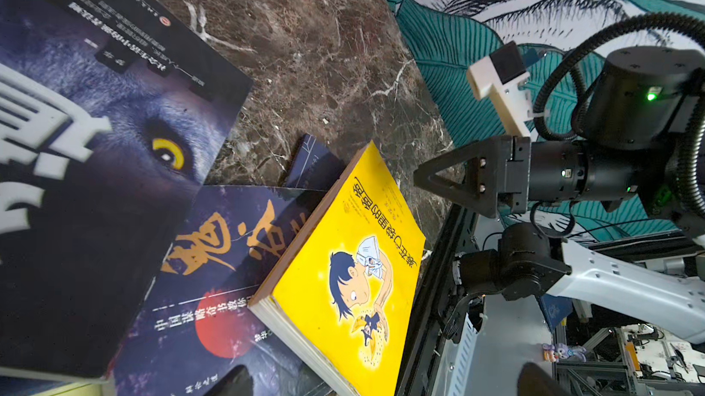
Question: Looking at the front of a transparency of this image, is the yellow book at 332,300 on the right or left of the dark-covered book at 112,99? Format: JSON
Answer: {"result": "right"}

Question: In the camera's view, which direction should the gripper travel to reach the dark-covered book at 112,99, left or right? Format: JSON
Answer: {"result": "left"}

